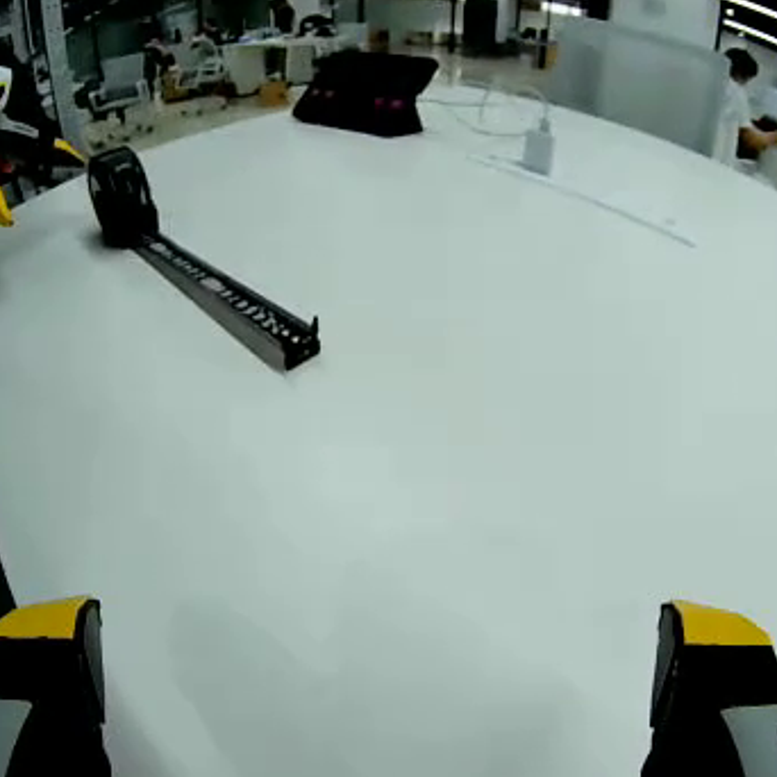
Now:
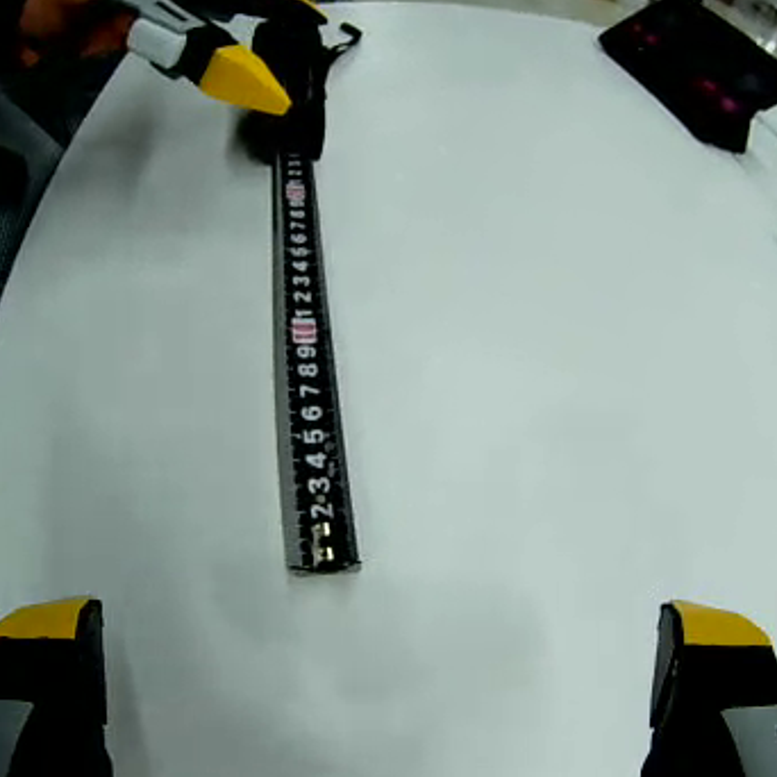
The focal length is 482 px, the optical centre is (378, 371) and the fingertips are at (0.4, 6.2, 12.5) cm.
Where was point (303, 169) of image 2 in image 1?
[156, 237]
